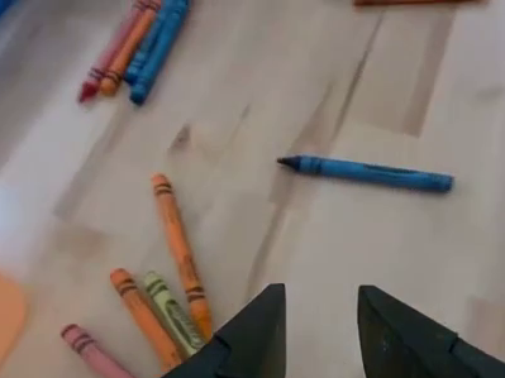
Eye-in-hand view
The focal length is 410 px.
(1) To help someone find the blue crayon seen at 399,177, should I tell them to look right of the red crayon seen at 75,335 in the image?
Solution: yes
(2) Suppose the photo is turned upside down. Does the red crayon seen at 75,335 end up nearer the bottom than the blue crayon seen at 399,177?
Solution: no
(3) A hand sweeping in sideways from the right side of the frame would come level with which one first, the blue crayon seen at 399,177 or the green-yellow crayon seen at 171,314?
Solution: the blue crayon
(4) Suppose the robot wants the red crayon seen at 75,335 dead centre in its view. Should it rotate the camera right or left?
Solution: left
